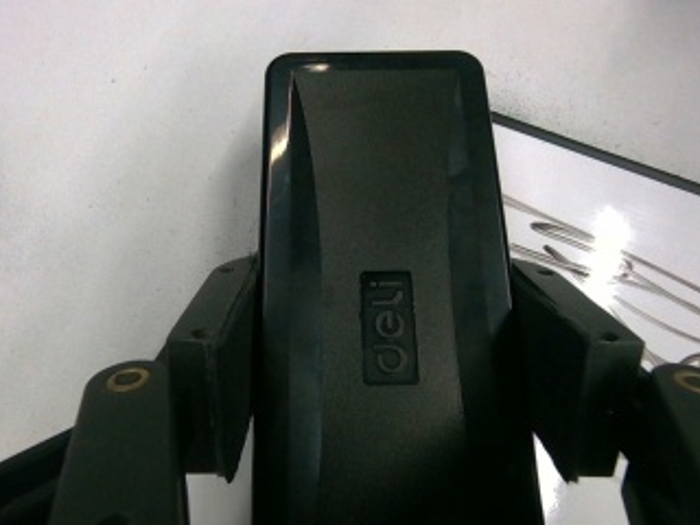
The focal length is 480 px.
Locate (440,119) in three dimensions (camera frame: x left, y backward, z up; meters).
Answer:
(-0.017, -0.091, 0.027)

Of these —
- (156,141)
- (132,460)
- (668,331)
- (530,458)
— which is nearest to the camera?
(132,460)

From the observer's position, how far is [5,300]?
127 mm

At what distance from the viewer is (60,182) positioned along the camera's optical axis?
137mm

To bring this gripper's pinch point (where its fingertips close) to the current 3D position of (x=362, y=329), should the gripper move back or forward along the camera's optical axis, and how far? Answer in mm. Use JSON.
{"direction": "back", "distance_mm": 34}

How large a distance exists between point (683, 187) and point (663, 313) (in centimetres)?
3.9

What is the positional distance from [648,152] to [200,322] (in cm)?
13.6

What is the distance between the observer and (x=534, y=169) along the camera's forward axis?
134 millimetres

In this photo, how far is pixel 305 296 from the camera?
0.081 meters

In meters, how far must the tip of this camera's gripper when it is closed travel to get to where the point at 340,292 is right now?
0.034

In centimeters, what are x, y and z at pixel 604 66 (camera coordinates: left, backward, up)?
(-7.9, -14.8, 6.1)

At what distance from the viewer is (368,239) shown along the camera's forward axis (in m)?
0.084

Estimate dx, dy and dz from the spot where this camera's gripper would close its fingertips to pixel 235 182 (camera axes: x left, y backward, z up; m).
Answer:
(0.040, -0.023, 0.031)

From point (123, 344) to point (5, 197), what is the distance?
2.33 inches

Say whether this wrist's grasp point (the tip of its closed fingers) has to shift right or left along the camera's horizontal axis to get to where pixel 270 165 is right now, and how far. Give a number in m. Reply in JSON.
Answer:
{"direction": "left", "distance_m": 0.022}

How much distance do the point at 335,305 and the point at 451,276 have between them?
0.068 ft

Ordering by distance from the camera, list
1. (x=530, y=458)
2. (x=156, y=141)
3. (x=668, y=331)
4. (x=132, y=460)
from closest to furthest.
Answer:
1. (x=132, y=460)
2. (x=530, y=458)
3. (x=668, y=331)
4. (x=156, y=141)

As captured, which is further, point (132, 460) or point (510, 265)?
point (510, 265)

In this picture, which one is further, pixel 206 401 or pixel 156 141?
pixel 156 141

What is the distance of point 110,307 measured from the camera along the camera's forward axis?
126mm

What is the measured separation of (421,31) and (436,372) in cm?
11.9

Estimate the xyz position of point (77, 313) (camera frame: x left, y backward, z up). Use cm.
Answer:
(7.3, -12.5, -1.4)

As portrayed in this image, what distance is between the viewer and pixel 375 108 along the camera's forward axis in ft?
0.300

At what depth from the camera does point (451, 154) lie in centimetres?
8.9

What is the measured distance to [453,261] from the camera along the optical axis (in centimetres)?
8.3

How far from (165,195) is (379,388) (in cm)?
9.2

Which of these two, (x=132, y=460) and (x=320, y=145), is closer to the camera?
(x=132, y=460)
